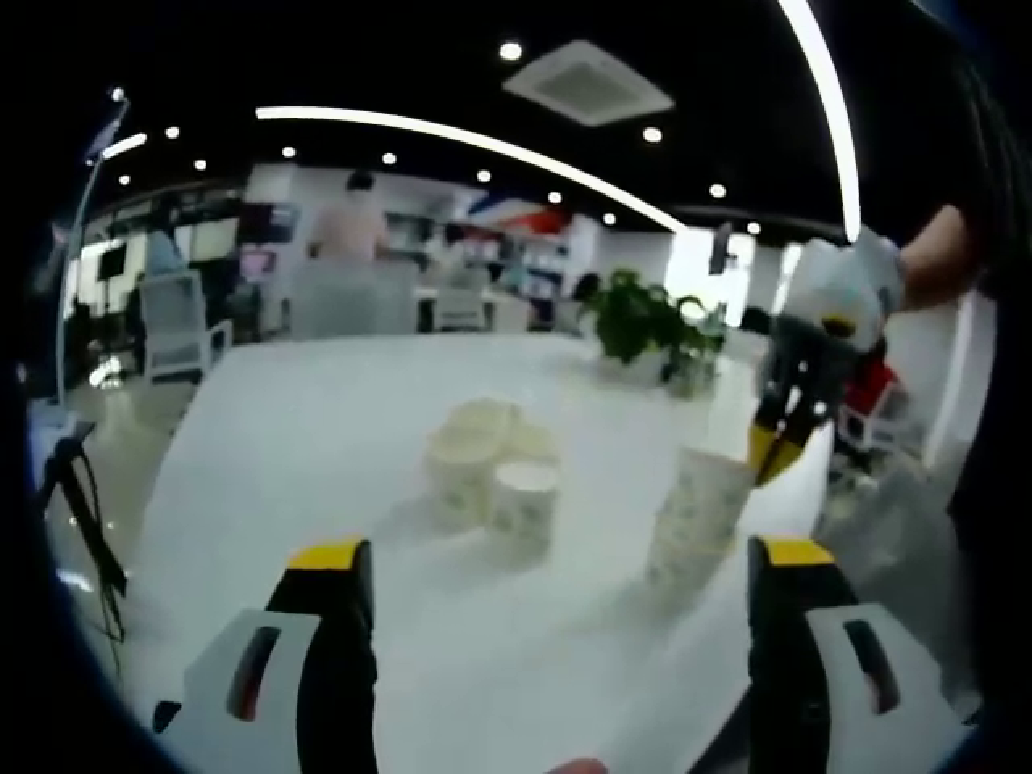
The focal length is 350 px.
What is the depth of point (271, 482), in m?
0.29
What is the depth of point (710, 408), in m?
0.83
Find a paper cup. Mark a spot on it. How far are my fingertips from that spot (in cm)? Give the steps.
Where the fingertips would meet: at (543, 528), depth ≈ 12.4 cm
Paper cup: at (524, 492), depth ≈ 25.6 cm
Ahead = object depth − fingertip depth = 25.6 − 12.4 = 13.2 cm
Right of the fingertips ≈ -1.7 cm
Down from the fingertips ≈ 2.3 cm
Distance = √(ahead² + right² + down²) = √(13.2² + (-1.7)² + 2.3²) = 13.5 cm
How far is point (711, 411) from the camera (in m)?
0.81
